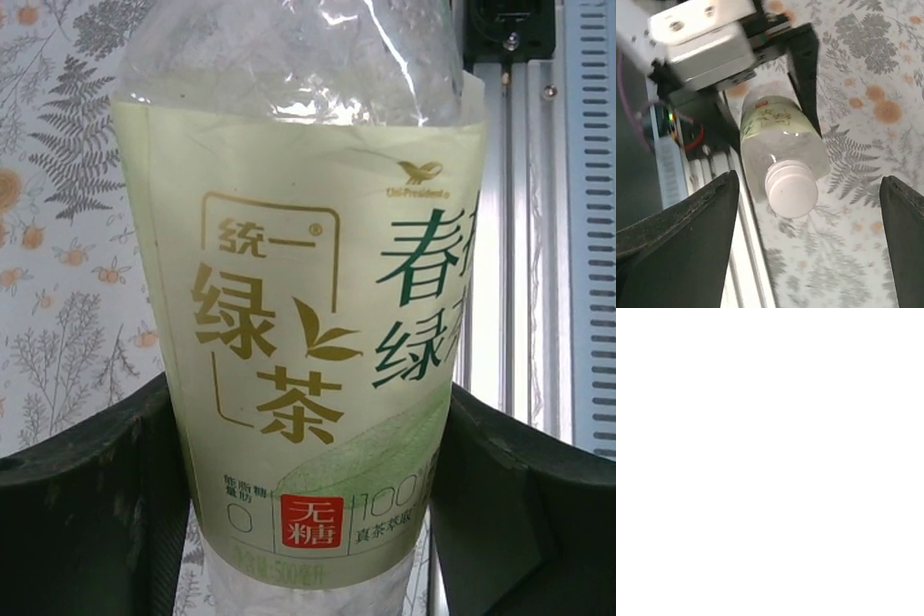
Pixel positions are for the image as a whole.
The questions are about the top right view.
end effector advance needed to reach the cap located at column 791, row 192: 2.6 cm.
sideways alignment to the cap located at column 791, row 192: Left by 1.1 cm.
